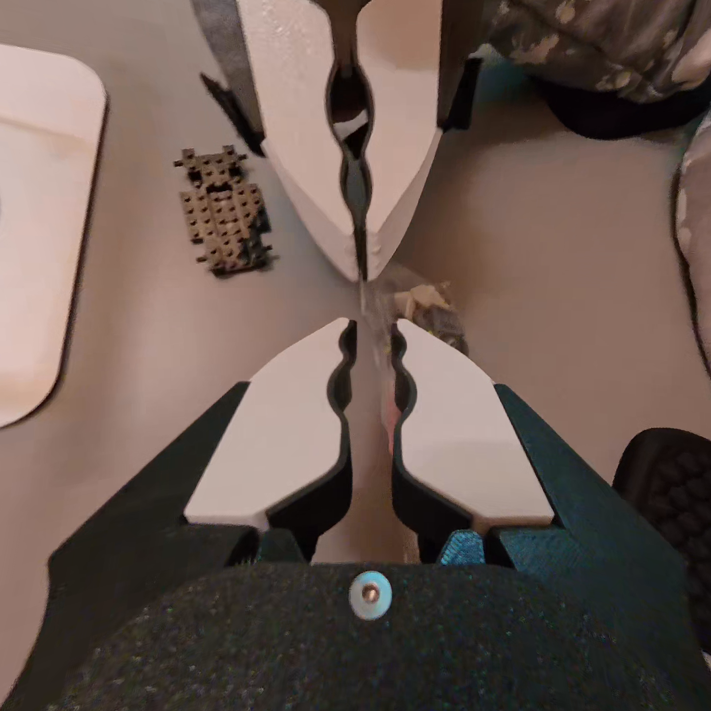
depth to the spot at (92, 74) (mm):
233
direct distance the spot at (330, 561)–the spot at (92, 74) (mm):
331
nearer item, the spot at (560, 451) vs the spot at (330, 561):
spot at (560, 451)
camera depth of the spot at (219, 183) (mm):
231
closest to lens, the spot at (267, 33) or the spot at (54, 317):
spot at (267, 33)
the spot at (353, 330) depth (from camera) (mm):
120
